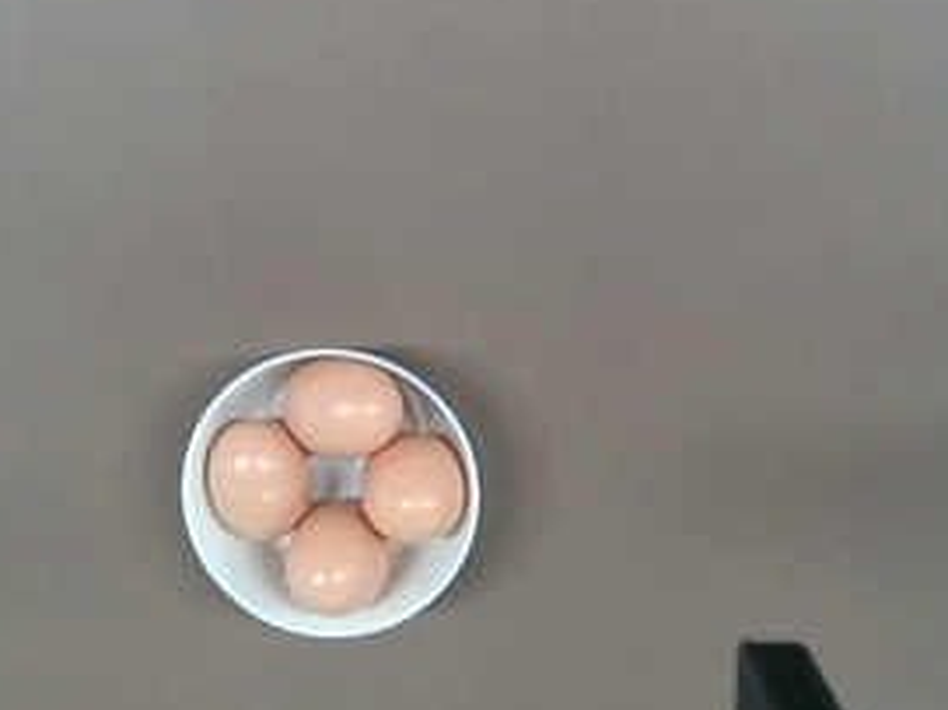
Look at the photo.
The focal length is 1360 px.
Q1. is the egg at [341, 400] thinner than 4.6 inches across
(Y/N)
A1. Y

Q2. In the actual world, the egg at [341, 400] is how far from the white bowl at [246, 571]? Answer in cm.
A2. The distance is about 8.6 centimetres.

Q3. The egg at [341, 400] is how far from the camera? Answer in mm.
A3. About 534 millimetres.

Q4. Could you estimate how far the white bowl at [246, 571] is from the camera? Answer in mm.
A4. I'd say 554 millimetres.

